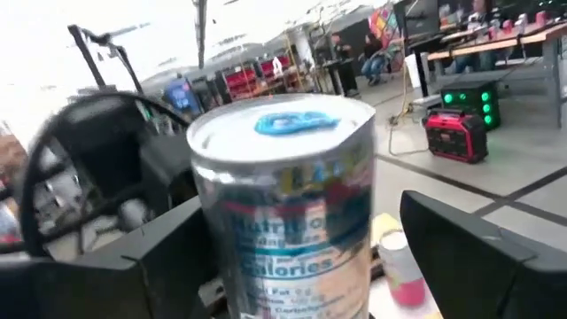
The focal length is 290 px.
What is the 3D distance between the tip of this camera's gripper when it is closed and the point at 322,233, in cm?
3.0

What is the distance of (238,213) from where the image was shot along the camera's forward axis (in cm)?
7.8

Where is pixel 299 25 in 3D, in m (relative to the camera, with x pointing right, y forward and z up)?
(0.199, 3.508, 1.627)

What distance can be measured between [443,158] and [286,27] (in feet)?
8.073

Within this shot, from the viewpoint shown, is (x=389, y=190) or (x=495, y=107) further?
(x=495, y=107)

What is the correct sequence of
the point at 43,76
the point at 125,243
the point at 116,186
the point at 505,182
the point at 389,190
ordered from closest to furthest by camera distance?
the point at 125,243
the point at 116,186
the point at 505,182
the point at 389,190
the point at 43,76

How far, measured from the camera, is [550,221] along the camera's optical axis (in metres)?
1.217

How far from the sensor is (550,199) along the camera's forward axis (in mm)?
1335

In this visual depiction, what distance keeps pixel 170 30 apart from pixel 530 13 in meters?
3.218

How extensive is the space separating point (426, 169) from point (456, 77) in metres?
1.074

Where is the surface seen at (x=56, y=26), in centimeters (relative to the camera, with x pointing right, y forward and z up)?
(-216.3, 274.0, 127.0)

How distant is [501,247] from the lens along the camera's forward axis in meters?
0.067

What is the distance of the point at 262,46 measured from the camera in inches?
138.49

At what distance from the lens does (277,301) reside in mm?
86

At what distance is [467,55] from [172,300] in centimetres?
286.9

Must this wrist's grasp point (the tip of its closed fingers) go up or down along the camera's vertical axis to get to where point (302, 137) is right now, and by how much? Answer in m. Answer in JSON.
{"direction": "up", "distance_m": 0.024}

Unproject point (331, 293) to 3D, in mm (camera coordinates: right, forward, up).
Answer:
(15, 87, -41)

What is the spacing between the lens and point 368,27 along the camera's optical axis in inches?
136.57

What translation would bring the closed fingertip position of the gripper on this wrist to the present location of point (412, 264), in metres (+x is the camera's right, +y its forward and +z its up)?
(0.176, 0.303, -0.133)

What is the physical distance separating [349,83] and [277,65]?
92.1cm

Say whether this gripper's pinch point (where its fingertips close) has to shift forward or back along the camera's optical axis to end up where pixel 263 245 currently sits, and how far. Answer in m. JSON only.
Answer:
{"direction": "back", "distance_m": 0.029}

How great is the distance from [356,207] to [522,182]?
73.14 inches

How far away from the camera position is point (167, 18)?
3.133 m

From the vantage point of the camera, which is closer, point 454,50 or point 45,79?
point 454,50

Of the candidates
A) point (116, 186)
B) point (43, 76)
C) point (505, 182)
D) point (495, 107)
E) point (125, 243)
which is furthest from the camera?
point (43, 76)

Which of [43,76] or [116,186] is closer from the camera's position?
[116,186]

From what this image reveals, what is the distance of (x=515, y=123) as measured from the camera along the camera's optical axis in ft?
6.760
